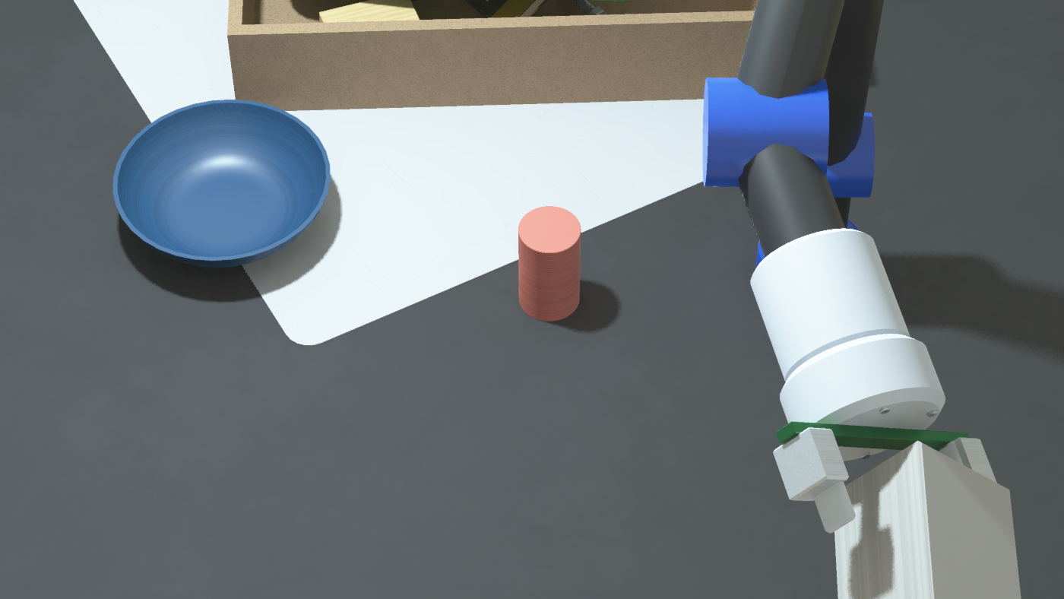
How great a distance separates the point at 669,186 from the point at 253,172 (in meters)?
0.283

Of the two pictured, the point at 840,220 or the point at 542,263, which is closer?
the point at 840,220

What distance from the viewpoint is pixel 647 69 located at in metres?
1.793

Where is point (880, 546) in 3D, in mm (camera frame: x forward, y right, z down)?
(1163, 155, 110)

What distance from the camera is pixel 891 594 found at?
1.143m

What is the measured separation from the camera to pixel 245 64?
1.775 metres

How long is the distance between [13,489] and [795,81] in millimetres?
614

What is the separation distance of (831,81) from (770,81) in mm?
288

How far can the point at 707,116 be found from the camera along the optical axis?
1247 mm

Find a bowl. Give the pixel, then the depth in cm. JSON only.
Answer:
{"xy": [222, 182], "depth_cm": 176.4}

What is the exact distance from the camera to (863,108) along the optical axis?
157.0 cm

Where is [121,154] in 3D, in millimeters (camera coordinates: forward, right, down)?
(1736, -273, -96)

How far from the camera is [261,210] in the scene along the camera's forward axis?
1.747 meters

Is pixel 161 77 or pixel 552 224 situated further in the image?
pixel 161 77

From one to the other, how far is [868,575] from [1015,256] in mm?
610

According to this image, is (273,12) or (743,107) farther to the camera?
(273,12)

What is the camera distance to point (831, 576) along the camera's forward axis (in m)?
1.567

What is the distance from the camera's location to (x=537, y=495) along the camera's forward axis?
160.5cm
